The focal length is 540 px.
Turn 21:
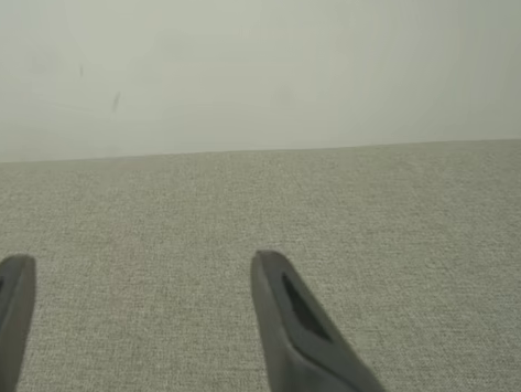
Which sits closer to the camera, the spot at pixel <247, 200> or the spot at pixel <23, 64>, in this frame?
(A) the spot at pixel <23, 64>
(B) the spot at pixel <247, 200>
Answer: (B) the spot at pixel <247, 200>
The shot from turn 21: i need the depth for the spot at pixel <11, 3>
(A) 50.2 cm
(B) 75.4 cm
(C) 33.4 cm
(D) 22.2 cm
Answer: (A) 50.2 cm
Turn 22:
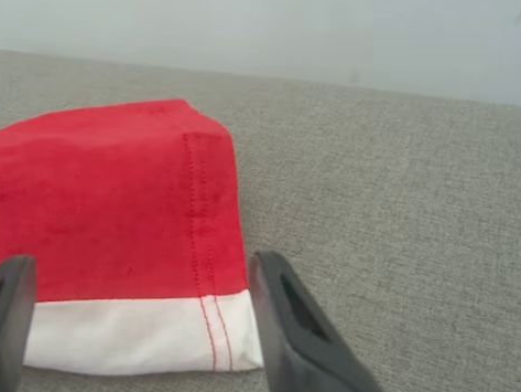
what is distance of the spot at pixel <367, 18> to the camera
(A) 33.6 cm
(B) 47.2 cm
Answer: (B) 47.2 cm
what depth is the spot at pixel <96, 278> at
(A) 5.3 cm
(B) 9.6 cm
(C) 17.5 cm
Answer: (C) 17.5 cm
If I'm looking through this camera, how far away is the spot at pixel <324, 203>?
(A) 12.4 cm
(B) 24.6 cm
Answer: (B) 24.6 cm
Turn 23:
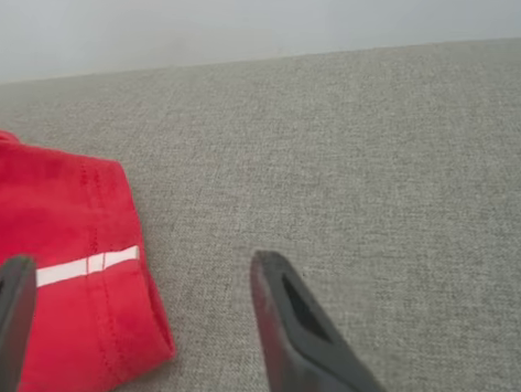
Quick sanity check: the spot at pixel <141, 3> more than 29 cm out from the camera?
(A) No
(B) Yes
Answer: (B) Yes
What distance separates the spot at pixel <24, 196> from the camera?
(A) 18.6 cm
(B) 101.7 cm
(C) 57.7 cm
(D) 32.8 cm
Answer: (A) 18.6 cm
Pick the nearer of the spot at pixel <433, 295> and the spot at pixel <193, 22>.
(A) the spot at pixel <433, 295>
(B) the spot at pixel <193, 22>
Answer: (A) the spot at pixel <433, 295>
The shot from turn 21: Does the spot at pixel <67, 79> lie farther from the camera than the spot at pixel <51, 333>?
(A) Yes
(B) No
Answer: (A) Yes
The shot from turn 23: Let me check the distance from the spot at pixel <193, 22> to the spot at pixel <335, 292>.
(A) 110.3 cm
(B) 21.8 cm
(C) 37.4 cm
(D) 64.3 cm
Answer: (C) 37.4 cm
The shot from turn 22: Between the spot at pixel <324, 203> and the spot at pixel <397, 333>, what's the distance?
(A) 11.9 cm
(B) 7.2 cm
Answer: (B) 7.2 cm
